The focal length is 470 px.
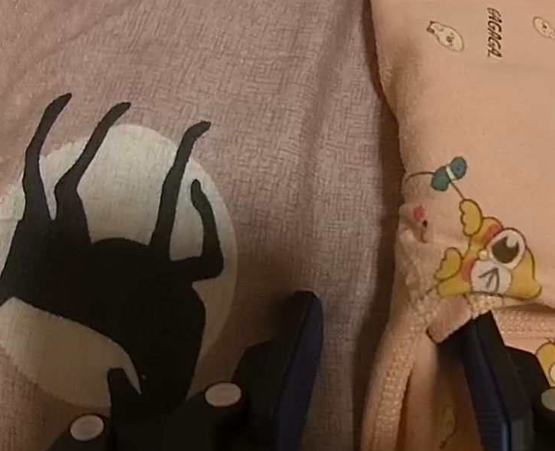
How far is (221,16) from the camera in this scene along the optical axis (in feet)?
0.44

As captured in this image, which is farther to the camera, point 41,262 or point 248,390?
point 41,262

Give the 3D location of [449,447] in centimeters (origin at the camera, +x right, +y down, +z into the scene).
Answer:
(3.9, 5.6, 10.0)

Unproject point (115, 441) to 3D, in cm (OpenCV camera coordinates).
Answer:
(-3.2, 4.0, 7.7)

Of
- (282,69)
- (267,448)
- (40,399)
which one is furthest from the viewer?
(282,69)

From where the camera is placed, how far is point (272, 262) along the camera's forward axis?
4.45 inches

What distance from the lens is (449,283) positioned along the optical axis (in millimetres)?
99

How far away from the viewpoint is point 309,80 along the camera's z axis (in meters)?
0.13

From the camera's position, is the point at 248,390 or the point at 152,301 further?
the point at 152,301

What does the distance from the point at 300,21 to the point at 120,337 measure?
0.346 ft

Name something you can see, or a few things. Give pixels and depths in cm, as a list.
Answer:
- mauve bedspread (88, 1): 12.9 cm

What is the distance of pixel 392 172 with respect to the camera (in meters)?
0.12

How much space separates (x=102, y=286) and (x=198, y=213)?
0.098 feet

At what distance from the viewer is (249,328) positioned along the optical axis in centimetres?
10.7

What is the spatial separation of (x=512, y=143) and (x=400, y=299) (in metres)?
0.05

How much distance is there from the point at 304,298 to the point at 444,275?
33 millimetres

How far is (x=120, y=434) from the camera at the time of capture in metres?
0.08

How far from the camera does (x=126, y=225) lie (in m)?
0.11
